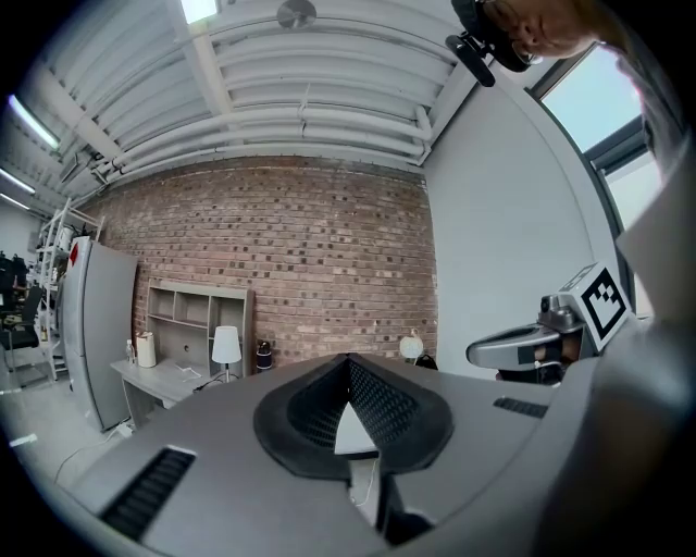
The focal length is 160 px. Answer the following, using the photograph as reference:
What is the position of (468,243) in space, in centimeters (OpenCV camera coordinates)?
(82.0, -23.0, 95.6)

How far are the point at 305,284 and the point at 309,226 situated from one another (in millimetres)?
421

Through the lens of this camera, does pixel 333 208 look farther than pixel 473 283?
Yes

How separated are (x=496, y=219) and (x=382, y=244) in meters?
0.78

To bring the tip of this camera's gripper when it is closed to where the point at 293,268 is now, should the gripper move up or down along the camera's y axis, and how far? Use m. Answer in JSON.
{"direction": "up", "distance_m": 0.115}

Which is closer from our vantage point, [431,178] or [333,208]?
[333,208]

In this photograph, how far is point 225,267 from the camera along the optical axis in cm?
101.8

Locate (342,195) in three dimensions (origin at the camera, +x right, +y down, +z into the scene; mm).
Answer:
(-39, -654, 1233)

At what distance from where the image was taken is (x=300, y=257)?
3.645 ft

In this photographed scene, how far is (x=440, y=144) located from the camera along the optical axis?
112.9 cm

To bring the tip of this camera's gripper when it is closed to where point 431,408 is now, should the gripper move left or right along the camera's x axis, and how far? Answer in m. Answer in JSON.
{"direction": "right", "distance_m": 0.020}

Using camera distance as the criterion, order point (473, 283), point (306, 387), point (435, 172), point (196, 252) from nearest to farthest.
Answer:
point (306, 387)
point (473, 283)
point (196, 252)
point (435, 172)

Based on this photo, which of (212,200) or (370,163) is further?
(370,163)

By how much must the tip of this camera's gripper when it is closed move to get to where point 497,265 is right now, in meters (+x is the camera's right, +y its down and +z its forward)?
(0.841, -0.116, 0.626)

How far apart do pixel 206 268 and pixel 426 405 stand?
1.43 meters

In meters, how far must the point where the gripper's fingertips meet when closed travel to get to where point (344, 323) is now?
1.01

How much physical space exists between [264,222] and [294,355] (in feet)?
3.16

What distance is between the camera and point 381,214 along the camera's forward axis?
4.125 feet

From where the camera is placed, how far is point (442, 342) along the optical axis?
1120 millimetres

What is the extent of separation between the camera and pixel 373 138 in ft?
3.41

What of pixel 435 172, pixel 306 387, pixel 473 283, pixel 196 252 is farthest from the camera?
pixel 435 172

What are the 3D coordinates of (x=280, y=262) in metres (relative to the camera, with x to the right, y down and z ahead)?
(-0.460, -0.099, 1.084)

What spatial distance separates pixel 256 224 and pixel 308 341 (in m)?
0.91

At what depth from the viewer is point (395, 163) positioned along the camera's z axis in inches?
54.13

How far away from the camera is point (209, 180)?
1.08 meters

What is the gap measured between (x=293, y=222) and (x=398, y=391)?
1.24m

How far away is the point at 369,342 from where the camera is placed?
109.3cm
